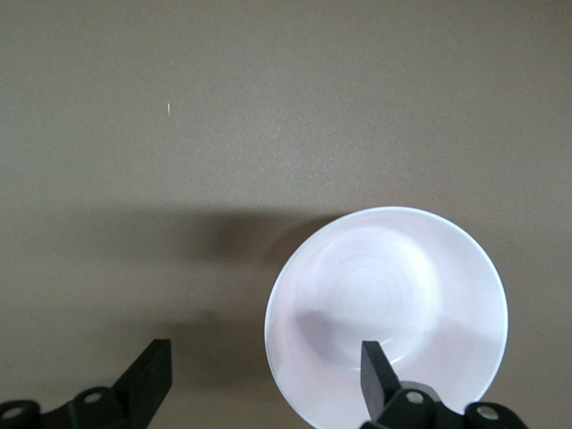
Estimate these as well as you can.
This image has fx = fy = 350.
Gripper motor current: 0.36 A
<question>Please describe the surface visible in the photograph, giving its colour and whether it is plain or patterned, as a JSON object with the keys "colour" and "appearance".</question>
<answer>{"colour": "greyish-brown", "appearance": "plain"}</answer>
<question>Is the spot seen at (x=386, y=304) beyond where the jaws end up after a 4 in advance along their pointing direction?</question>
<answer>No.</answer>
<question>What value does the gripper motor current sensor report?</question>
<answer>0.36 A</answer>
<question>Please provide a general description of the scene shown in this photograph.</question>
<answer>A round, whitish bowl rests on a plain, greyish-brown surface towards the lower right of the view. Two black gripper fingers extend in from the bottom edge, the right one overlapping the bowl in view. Soft shadows fall across the surface to the left of the bowl.</answer>
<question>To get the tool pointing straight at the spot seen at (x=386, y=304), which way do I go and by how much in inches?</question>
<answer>2.8 in to the right, 0.2 in up.</answer>
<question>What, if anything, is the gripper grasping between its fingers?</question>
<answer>Nothing; the fingers are apart.</answer>
